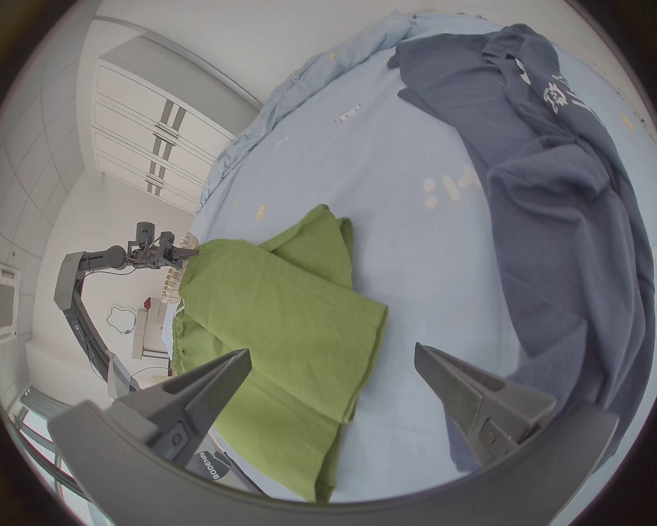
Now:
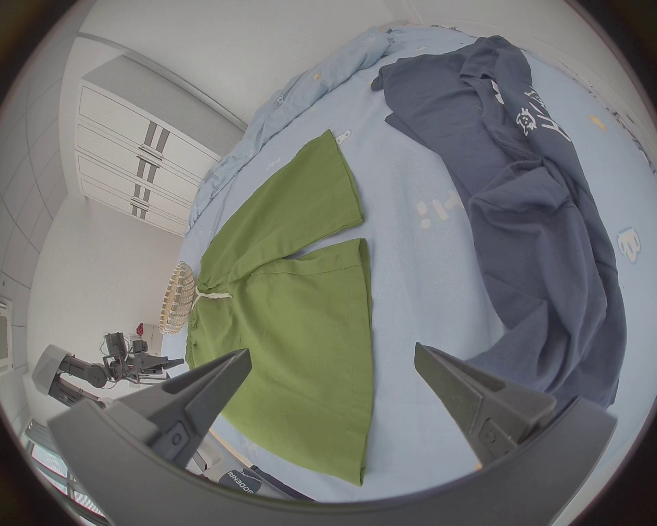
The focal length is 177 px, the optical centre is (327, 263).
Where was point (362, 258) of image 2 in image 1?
[348, 242]
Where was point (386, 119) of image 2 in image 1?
[399, 93]
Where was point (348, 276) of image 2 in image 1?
[331, 260]
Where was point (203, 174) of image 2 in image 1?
[218, 154]
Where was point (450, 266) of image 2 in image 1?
[458, 258]
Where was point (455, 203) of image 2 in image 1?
[471, 181]
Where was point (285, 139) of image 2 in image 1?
[296, 117]
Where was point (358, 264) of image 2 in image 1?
[344, 245]
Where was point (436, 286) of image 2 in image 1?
[437, 281]
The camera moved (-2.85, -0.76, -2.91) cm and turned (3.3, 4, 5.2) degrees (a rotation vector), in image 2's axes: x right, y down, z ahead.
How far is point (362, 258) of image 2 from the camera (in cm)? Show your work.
Match in image 1: (348, 242)
Lens distortion: small
Without the rotation = (348, 242) rotated by (-3.3, -4, -5.2) degrees = (334, 251)
Disparity in x = 334 - 362 = -28 px
Pixels from centre = 334 - 327 = 7 px
Depth = (focal length * move right - pixels from centre * move ahead) / disparity = (177 * (-2.85) - 7 * (-2.91)) / (-28) = (-504.45 - (-20.37)) / (-28) = -484.08 / (-28) = 17.3 cm
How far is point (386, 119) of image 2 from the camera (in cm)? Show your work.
Match in image 1: (399, 93)
Lens distortion: too large to triangulate
Estimated depth ≈ 23.6 cm
